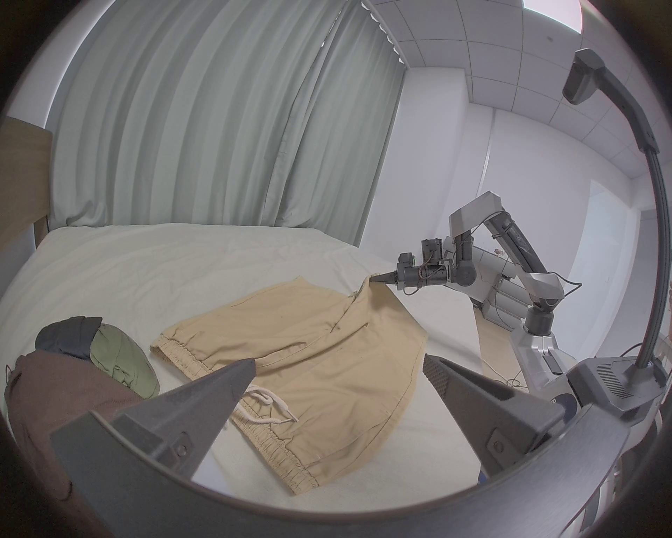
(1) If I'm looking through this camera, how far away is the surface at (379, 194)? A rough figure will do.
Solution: Approx. 217 cm.
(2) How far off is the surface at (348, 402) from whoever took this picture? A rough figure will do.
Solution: Approx. 25 cm.
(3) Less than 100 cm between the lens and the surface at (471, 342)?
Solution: Yes.
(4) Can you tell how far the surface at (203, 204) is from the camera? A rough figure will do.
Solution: Approx. 92 cm.
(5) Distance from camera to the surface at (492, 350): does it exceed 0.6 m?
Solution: Yes.
